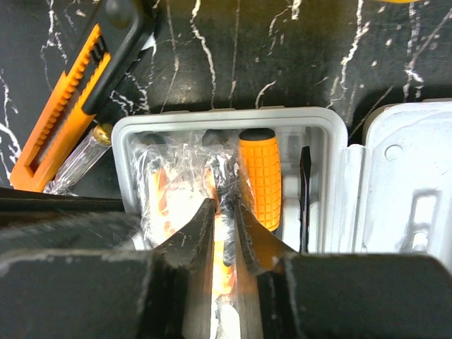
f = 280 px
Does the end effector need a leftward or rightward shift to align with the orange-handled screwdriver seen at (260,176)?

right

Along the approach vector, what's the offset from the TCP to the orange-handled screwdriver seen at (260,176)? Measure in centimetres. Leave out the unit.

0.7

